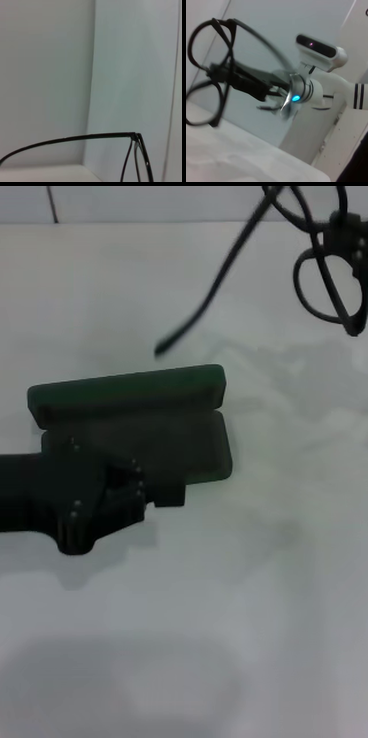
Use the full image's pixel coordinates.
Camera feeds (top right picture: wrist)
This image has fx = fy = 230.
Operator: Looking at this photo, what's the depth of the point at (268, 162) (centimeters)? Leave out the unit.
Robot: 64.1
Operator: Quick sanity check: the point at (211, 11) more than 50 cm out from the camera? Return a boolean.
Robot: True
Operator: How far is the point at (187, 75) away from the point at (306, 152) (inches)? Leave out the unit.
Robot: 47.4
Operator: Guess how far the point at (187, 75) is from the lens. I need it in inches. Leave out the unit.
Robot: 30.2
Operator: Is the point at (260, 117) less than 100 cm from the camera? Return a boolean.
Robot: True
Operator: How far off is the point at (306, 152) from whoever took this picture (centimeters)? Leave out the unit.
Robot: 172.7
